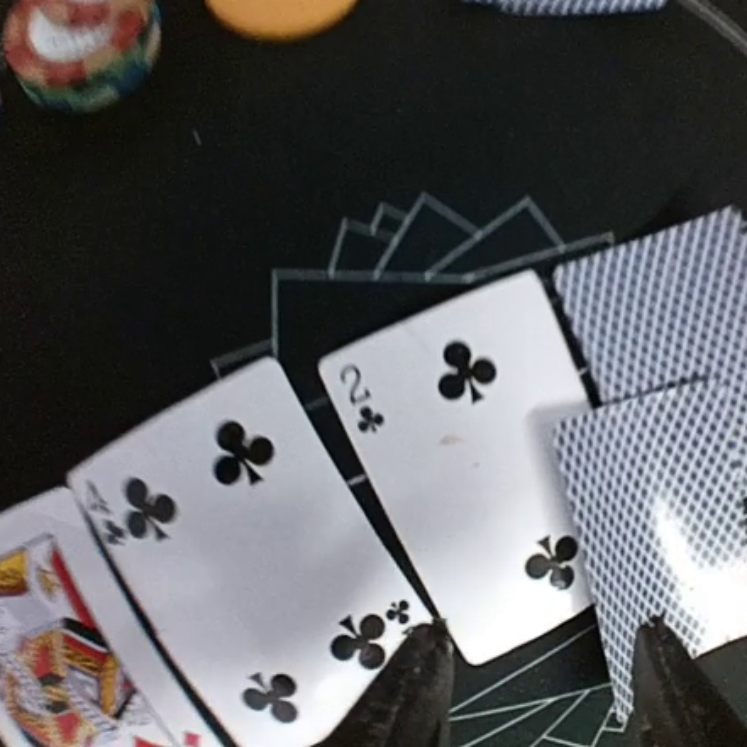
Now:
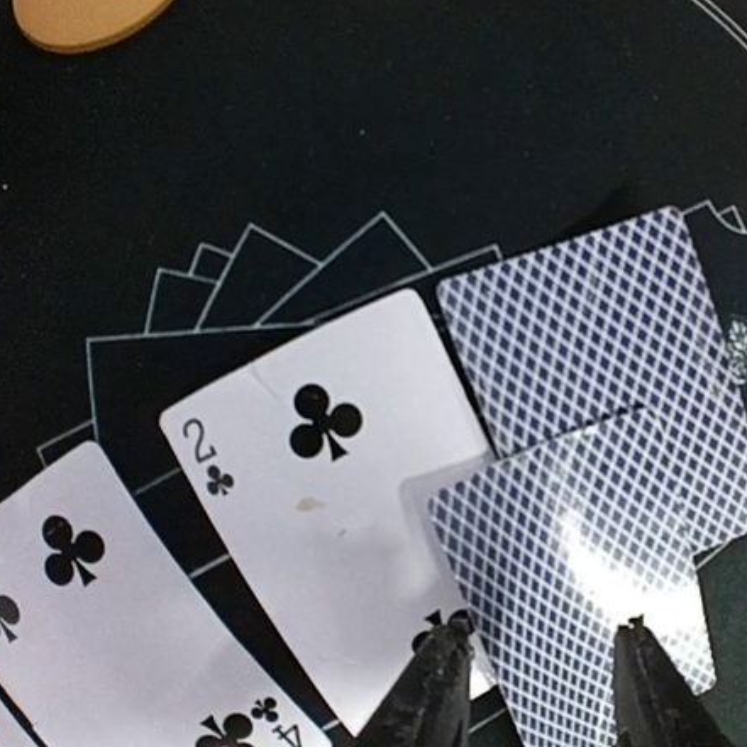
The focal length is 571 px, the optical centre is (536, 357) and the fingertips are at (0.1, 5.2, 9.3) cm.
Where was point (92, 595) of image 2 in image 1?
[256, 495]
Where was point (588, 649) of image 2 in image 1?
[654, 581]
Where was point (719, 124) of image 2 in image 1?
out of view
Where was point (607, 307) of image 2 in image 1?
[681, 289]
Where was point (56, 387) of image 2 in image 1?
[240, 310]
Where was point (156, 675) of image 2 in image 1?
[305, 574]
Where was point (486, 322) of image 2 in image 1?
[592, 300]
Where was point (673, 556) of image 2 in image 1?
[727, 507]
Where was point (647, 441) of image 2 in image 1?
[713, 406]
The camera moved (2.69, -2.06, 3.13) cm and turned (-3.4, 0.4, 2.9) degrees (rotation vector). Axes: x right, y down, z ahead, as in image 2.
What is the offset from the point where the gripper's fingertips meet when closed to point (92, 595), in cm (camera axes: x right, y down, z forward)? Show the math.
In image 1: (256, 495)
Lens distortion: too large to triangulate
Estimated depth ≈ 8.5 cm
Right of the camera ≈ -9.0 cm
Down from the camera ≈ 4.8 cm
From the fingertips = (right, down, depth) - fingertips = (-9.0, 4.8, 8.5) - (0.1, 5.2, 9.3) = (-9.1, -0.4, -0.8) cm
Is that point where the fingertips would close? no
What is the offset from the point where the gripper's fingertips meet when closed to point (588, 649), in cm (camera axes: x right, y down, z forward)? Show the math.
In image 1: (654, 581)
Lens distortion: too large to triangulate
Estimated depth ≈ 12.1 cm
Right of the camera ≈ 1.2 cm
Down from the camera ≈ 6.8 cm
From the fingertips = (right, down, depth) - fingertips = (1.2, 6.8, 12.1) - (0.1, 5.2, 9.3) = (1.1, 1.6, 2.8) cm
Is that point where the fingertips would close? no
